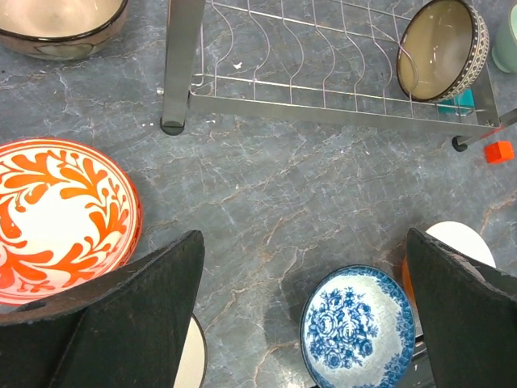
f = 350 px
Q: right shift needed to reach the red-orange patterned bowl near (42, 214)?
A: No
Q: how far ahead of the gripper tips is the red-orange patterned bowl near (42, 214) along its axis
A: The red-orange patterned bowl near (42, 214): 3.2 inches.
